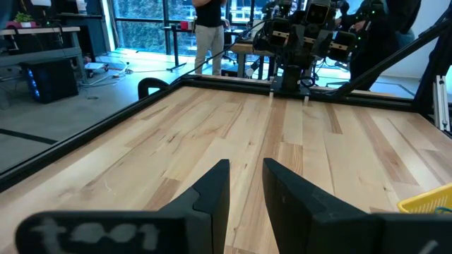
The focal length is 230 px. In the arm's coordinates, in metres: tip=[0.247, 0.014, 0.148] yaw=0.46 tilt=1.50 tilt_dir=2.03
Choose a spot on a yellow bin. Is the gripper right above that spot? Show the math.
Yellow bin: pixel (421, 204)
Where the gripper would land: below the picture
Error right in the picture ≈ 0.205 m
Error up in the picture ≈ 0.100 m
Picture right, in the arm's axes = (cos(yaw), sin(yaw)) = (cos(0.46), sin(0.46)) = (0.896, 0.444)
Picture up, in the arm's axes = (-sin(yaw), cos(yaw)) = (-0.444, 0.896)
Move = error right * picture right + error up * picture up = 0.205 * (0.896, 0.444) + 0.100 * (-0.444, 0.896) = (0.139, 0.181) m
New position = tip + move = (0.247, 0.014) + (0.139, 0.181) = (0.386, 0.195) m
Distance to move = sqrt(0.139^2 + 0.181^2) = 0.228 m
Lined up (within 0.02 m)? 0.228 >= 0.02, so no
